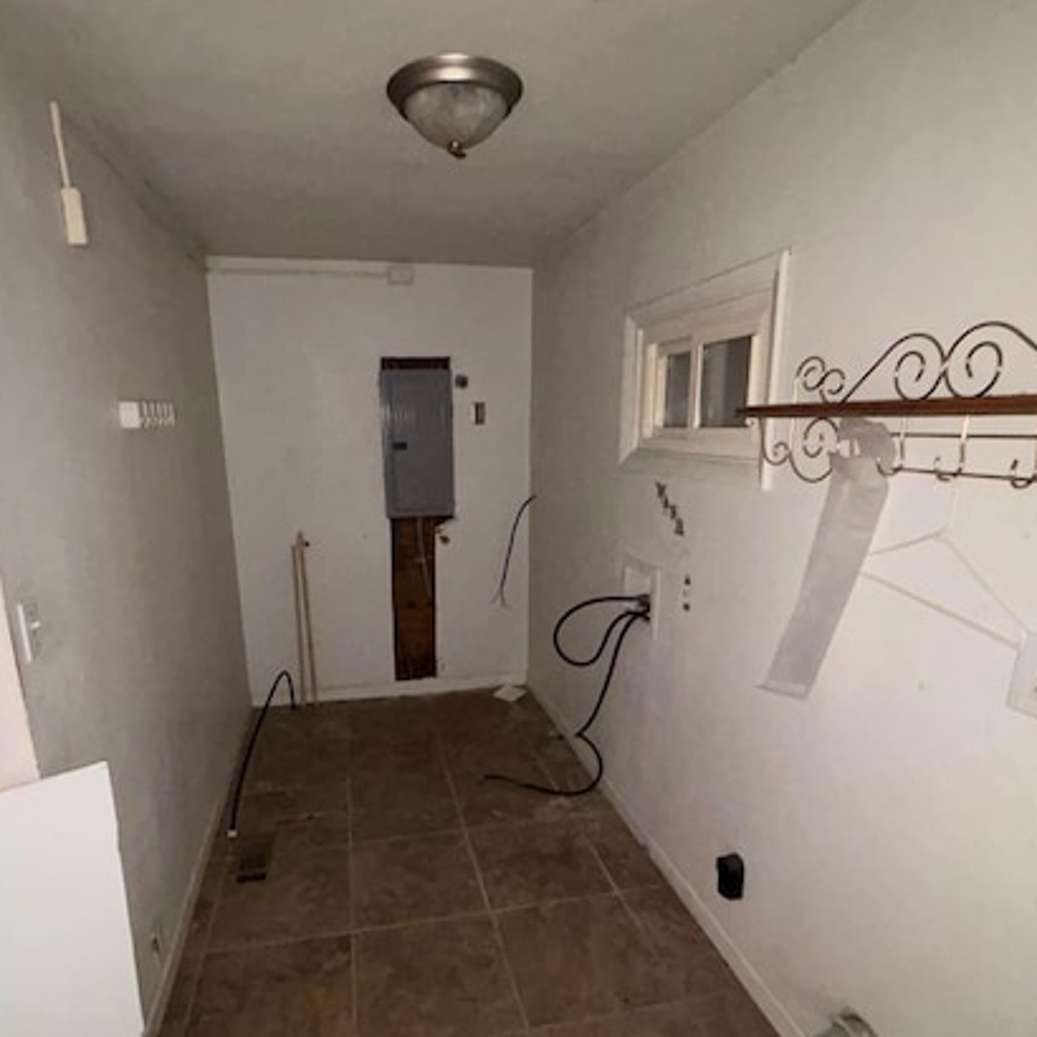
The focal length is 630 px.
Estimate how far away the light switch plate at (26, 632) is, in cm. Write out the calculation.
Opposite edges: (23, 601), (28, 664)
Physical span ≈ 11.6 cm
Apparent span = √((28 - 23)² + (664 - 601)²) = 63 px
Depth = focal length × physical span / apparent span = 630 × 11.6 / 63 = 116.0 cm
